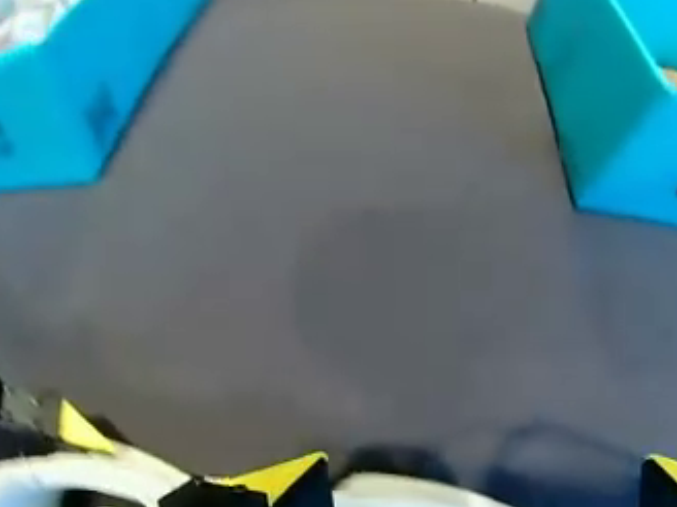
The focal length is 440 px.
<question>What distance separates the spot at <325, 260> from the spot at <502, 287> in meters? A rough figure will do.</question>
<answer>~0.12 m</answer>
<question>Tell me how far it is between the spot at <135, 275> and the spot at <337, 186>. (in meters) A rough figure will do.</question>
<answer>~0.16 m</answer>
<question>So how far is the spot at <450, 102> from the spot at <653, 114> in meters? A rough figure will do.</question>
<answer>~0.19 m</answer>
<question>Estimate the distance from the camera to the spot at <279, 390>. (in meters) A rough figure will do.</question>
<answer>~0.25 m</answer>
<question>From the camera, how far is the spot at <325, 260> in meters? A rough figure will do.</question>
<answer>~0.29 m</answer>
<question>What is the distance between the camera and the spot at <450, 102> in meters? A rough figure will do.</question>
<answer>~0.37 m</answer>
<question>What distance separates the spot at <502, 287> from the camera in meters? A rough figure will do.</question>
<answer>~0.28 m</answer>
